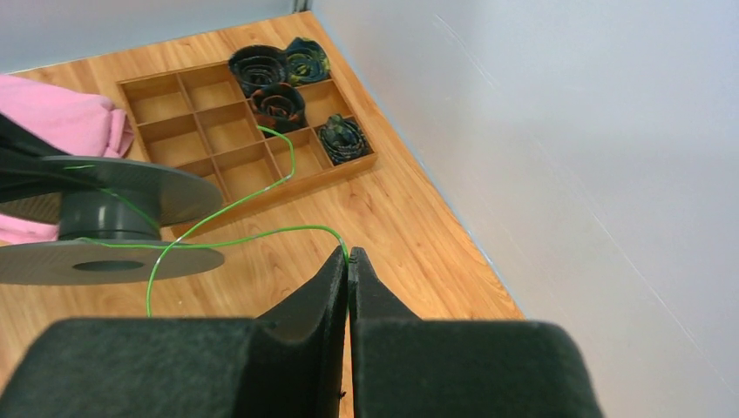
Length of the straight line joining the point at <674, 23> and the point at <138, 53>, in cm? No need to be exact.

The distance is about 77 centimetres.

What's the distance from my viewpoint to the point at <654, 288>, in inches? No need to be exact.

Depth: 18 inches.

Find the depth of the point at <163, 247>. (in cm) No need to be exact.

32 centimetres from the camera.

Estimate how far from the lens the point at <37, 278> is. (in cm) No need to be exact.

Looks like 33 centimetres.

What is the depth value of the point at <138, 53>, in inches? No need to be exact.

The point at <138, 53> sits about 26 inches away.

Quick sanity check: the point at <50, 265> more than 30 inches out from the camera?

No.

